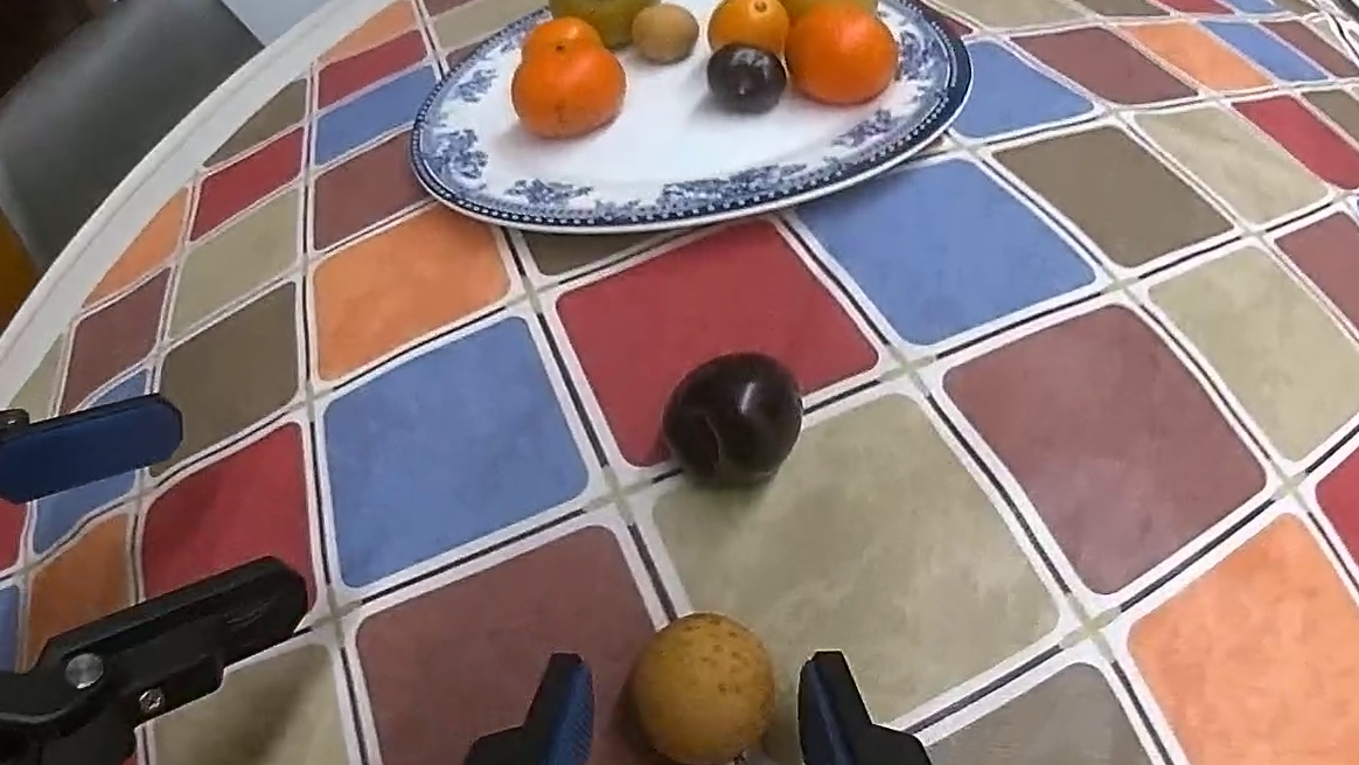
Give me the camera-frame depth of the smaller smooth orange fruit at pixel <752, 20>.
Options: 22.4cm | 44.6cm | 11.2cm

22.4cm

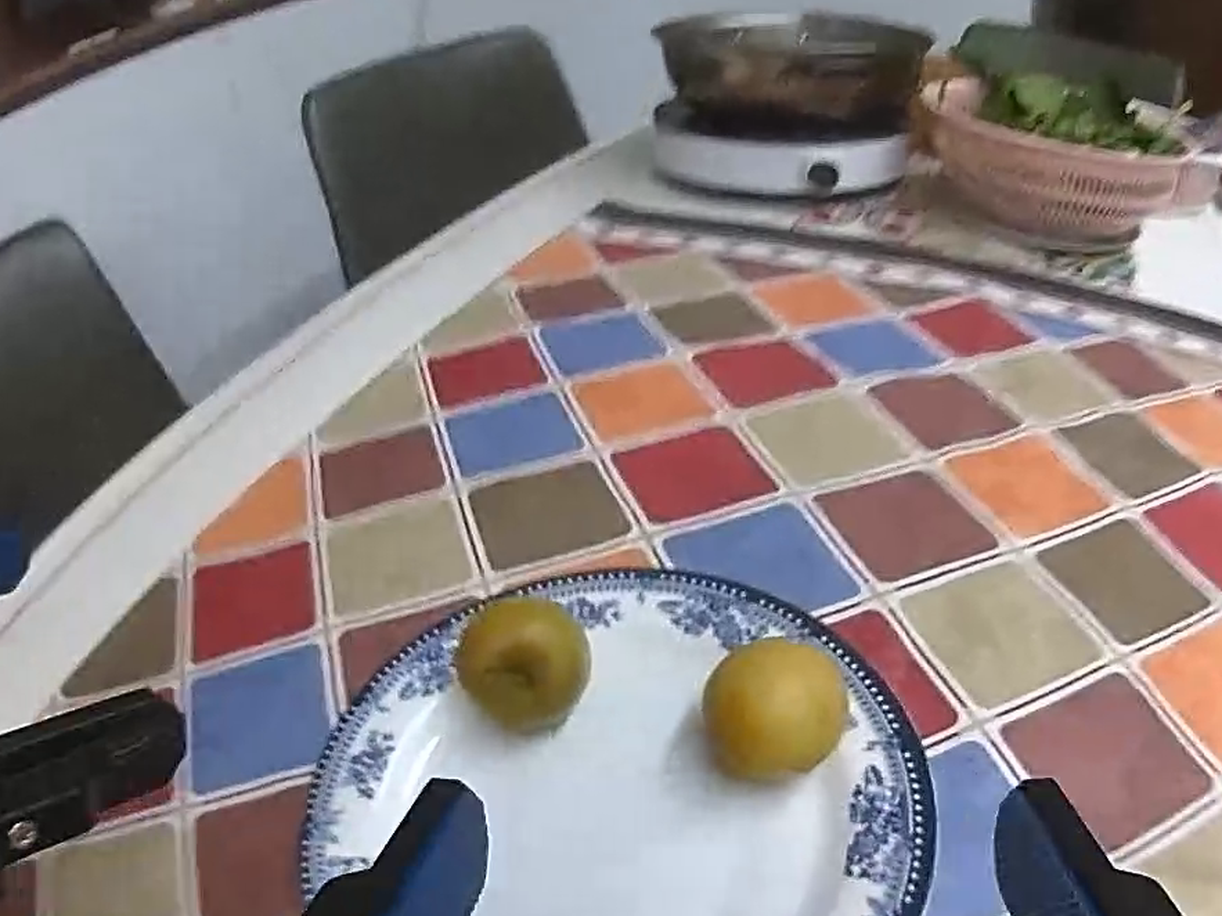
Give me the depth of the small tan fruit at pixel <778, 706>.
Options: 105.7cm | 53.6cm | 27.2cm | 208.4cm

27.2cm

